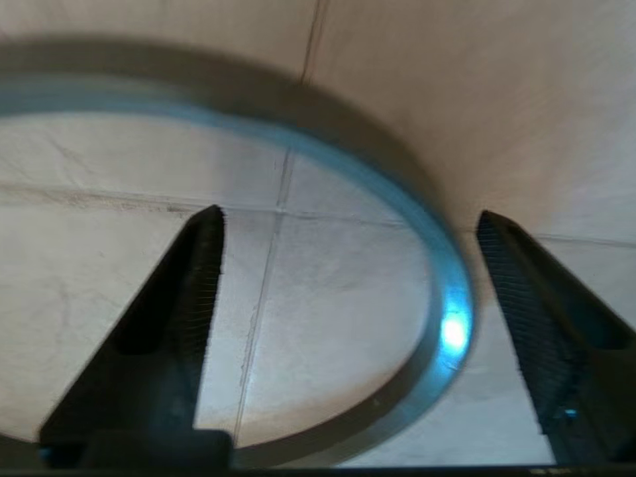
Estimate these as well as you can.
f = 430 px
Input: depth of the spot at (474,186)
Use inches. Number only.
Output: 5.7
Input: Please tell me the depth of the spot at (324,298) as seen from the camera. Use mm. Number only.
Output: 173
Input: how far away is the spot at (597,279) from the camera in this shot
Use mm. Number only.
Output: 190
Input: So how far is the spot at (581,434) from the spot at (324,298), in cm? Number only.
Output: 10.9
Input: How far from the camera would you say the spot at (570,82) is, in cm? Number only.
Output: 12.3
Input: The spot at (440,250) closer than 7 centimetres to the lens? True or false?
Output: False.
